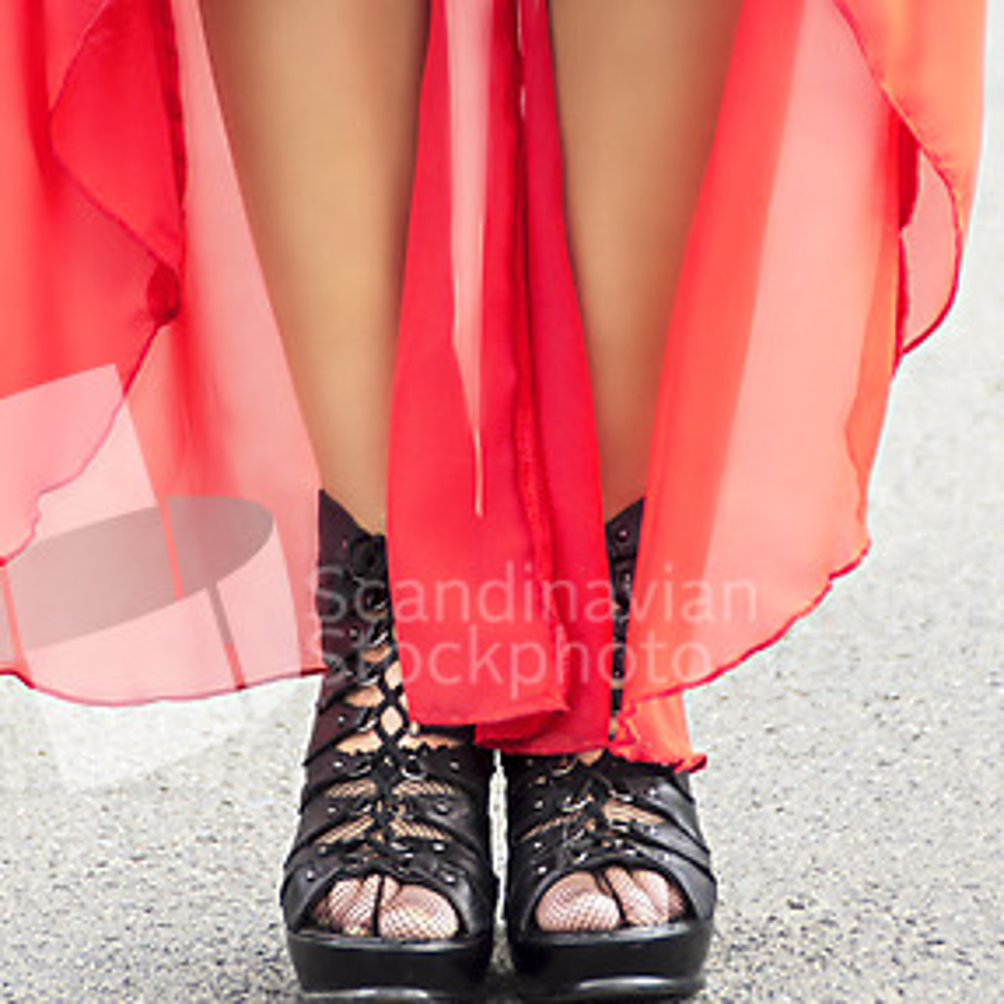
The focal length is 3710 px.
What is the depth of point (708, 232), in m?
1.690
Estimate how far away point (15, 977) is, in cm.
178.7
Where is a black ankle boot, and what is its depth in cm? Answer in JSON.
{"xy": [383, 809], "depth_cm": 175.1}
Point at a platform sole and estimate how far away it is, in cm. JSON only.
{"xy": [613, 963], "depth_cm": 169.6}
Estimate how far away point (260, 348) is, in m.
1.872
